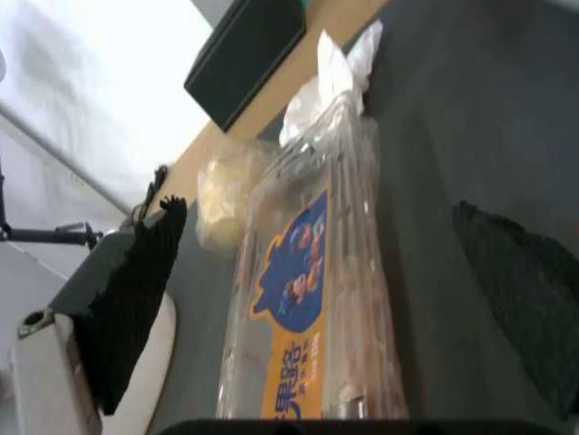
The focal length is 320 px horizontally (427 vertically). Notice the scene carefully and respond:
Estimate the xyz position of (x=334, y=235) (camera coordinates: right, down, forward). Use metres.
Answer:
(0.026, 0.008, 0.183)

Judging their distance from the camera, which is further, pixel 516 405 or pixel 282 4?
pixel 282 4

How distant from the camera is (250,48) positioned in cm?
50.5

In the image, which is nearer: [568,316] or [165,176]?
[568,316]

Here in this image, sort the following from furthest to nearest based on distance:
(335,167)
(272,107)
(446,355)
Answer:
(272,107), (335,167), (446,355)

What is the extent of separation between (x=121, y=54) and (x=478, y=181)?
762 millimetres

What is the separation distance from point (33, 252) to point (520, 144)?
138.0 centimetres

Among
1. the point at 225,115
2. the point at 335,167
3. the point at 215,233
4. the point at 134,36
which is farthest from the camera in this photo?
the point at 134,36

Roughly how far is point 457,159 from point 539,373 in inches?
4.97

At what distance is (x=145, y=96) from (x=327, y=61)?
2.097 ft

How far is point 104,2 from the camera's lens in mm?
653

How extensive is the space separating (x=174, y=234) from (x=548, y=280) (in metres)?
0.114

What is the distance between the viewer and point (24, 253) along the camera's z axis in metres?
1.113

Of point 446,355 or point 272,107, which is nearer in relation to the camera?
point 446,355

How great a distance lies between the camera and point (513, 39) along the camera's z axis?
202 mm

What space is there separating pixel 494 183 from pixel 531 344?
9.9 centimetres

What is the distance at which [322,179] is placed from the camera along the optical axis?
0.219m

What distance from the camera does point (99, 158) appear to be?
2.943 feet

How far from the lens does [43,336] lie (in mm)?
70

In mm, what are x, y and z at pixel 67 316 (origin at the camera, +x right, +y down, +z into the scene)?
(-50, 17, 74)

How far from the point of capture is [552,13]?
18.8 centimetres

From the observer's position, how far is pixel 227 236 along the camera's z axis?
0.298 meters

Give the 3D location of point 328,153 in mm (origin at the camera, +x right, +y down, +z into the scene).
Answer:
(28, -34, 232)
